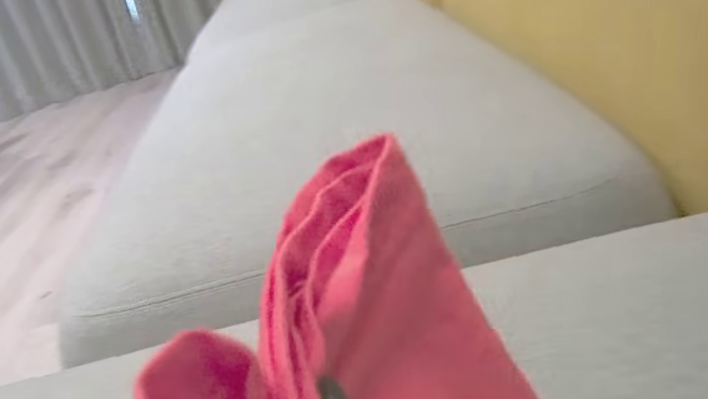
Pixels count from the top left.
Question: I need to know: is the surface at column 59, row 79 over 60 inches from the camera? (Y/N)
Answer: Y.

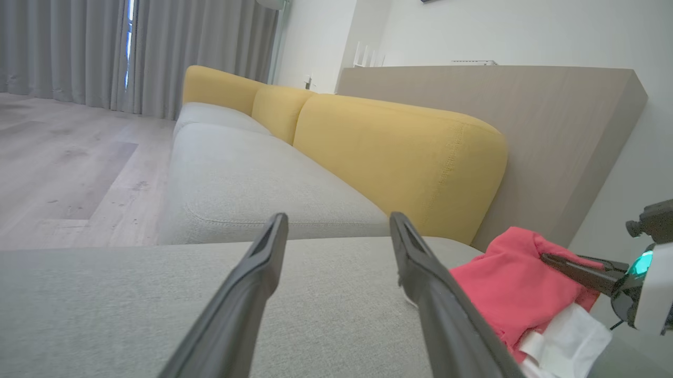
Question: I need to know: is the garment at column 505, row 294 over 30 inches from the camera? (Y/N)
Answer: N.

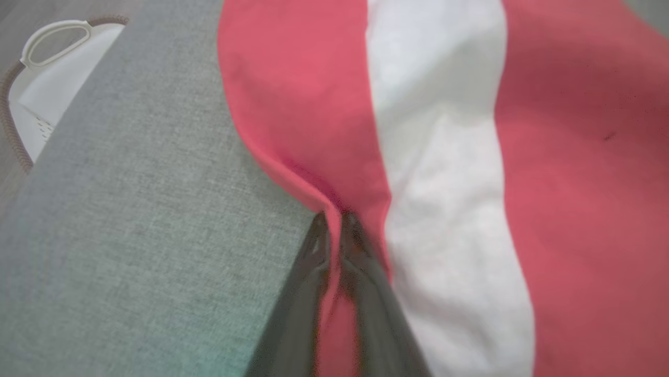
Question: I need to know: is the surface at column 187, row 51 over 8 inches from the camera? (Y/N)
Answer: N.

